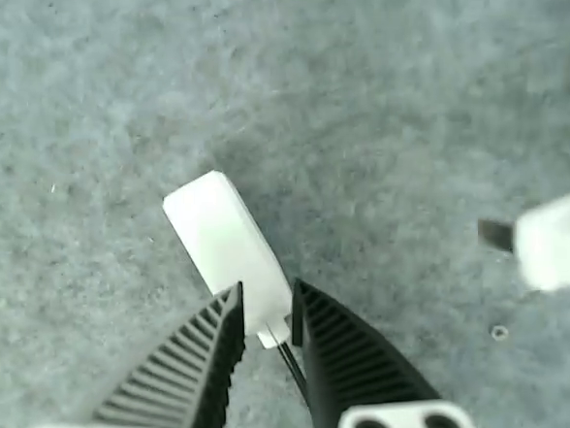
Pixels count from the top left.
The estimated depth of the white socket block at <222, 240> from the camera is 0.122 m.
The estimated depth of the point at <333, 25> from the camera is 0.161 m.
The estimated depth of the bench at <389, 94> from the camera is 0.157 m.
The estimated depth of the point at <32, 72> from the camera is 0.155 m.
The estimated depth of the point at <337, 139> from the camera is 0.155 m.
